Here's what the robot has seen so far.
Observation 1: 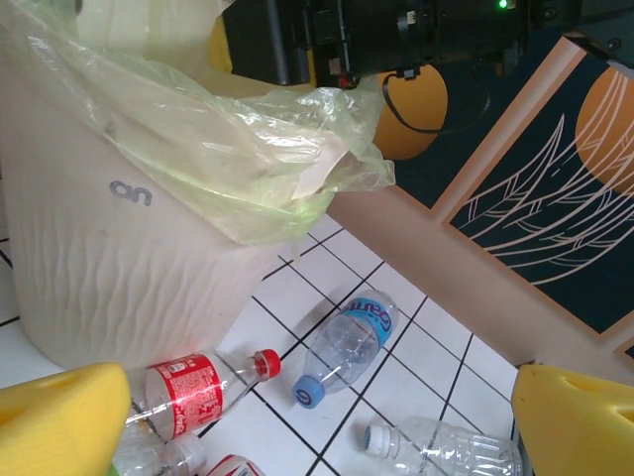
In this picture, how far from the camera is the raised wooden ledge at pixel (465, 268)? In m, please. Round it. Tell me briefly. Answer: Maybe 0.73m.
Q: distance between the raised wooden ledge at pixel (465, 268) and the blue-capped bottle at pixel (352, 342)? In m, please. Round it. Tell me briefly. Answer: My estimate is 0.38m.
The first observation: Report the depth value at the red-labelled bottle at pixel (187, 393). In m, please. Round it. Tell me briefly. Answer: 0.33m or so.
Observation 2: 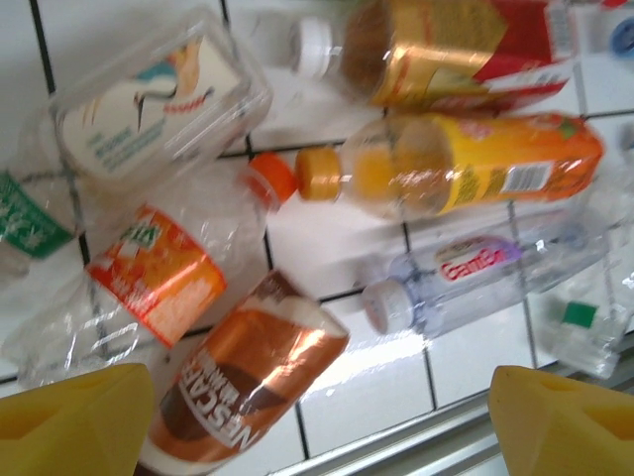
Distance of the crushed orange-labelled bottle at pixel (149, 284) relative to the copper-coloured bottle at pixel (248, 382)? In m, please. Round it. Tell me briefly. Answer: They're about 0.06m apart.
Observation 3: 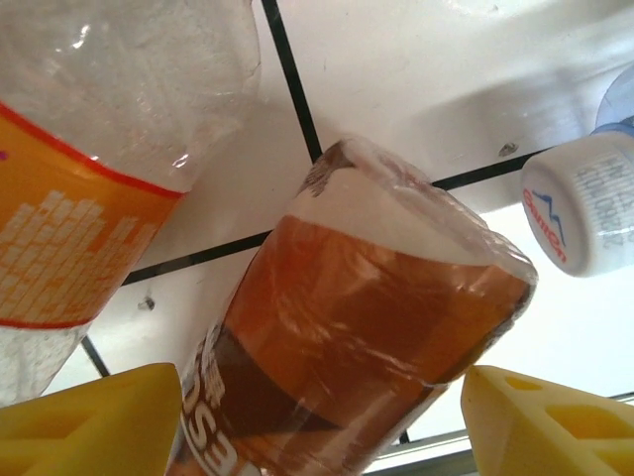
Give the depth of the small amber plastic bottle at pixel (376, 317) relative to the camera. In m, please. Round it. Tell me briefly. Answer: Roughly 0.07m from the viewpoint.
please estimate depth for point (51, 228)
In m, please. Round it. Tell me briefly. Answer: The depth is 0.07m.
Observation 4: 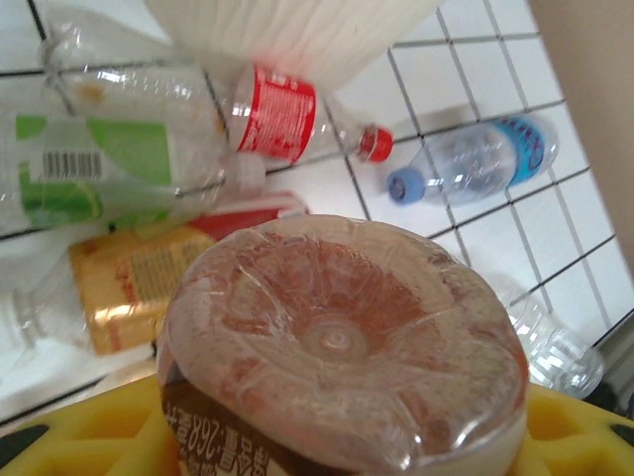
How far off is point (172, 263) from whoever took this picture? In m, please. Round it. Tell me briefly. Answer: That's 0.21m.
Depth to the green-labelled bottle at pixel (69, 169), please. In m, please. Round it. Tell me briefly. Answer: Somewhere near 0.20m.
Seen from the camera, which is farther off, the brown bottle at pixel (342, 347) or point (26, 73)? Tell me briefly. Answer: Point (26, 73) is further away.
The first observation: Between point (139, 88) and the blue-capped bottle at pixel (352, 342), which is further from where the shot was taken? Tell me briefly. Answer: The blue-capped bottle at pixel (352, 342), by depth.
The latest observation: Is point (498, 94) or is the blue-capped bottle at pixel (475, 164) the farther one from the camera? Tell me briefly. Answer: That's point (498, 94).
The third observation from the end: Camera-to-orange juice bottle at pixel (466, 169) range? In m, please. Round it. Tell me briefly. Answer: Estimated at 0.22m.
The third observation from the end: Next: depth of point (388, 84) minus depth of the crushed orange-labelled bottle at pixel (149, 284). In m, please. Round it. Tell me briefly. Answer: Roughly 0.05m farther from the camera.
